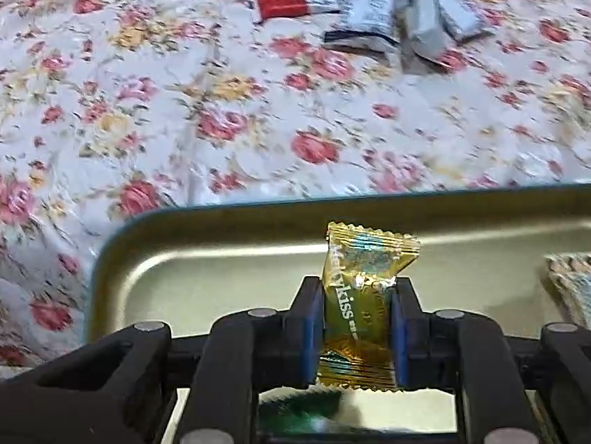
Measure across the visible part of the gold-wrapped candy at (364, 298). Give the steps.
Physical size ≈ 4.7 cm
Edge pixels: (352, 388), (374, 229)
Apparent size = √((374 − 352)² + (388 − 229)²) = 161 px
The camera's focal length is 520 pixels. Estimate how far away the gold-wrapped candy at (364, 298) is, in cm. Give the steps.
Distance = focal length × physical size ÷ apparent size = 520 × 4.7 ÷ 161 = 15.2 cm
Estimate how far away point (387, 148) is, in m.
0.291
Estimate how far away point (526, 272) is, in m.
0.268
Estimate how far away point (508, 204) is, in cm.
27.3
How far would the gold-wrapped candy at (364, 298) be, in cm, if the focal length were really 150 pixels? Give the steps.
Distance = focal length × physical size ÷ apparent size = 150 × 4.7 ÷ 161 = 4.4 cm
